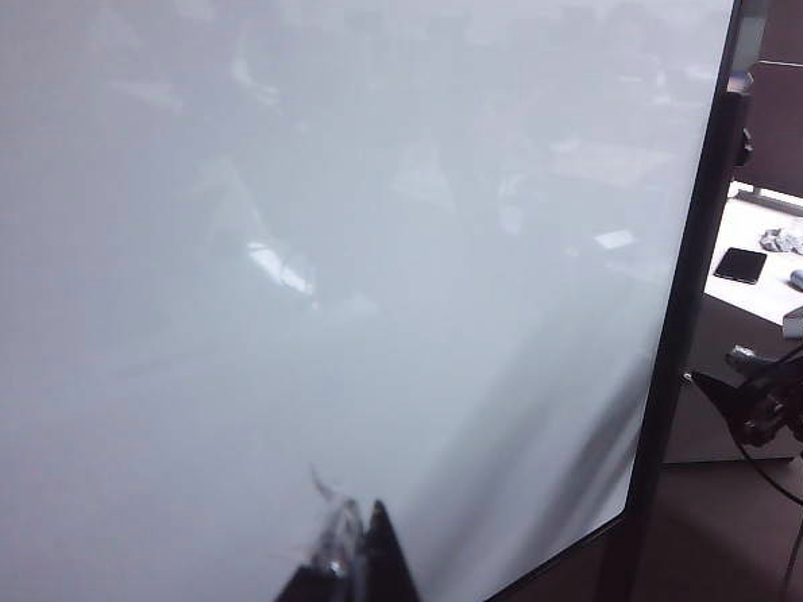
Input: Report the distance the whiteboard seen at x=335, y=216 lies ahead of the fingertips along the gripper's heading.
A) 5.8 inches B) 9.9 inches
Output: B
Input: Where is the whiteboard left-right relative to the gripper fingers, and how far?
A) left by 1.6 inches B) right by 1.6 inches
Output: A
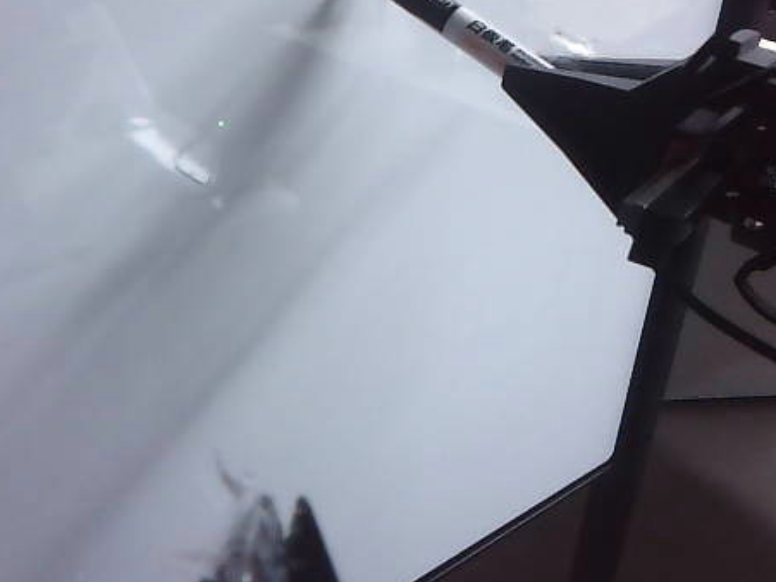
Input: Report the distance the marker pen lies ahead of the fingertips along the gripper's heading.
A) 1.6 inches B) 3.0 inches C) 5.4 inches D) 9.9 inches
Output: D
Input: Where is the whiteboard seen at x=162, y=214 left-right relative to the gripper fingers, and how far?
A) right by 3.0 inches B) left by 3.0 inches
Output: B
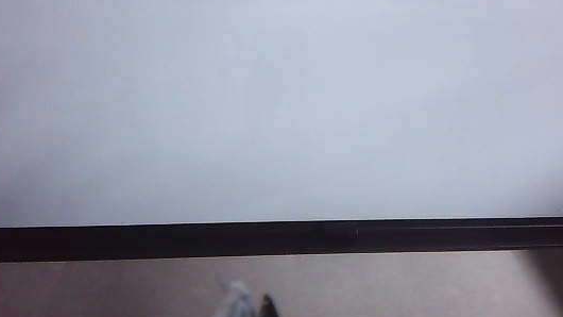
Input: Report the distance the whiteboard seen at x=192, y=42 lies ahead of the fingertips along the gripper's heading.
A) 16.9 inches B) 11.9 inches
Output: B
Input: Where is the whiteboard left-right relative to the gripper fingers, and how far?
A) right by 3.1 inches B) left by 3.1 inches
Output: B
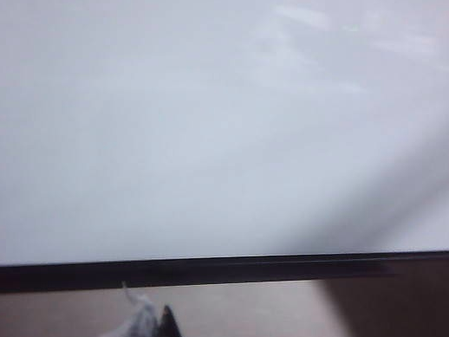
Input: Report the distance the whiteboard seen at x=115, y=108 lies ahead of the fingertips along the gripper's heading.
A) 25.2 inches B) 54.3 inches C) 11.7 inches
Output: C
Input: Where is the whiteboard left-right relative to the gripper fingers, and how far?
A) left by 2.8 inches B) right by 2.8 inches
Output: A
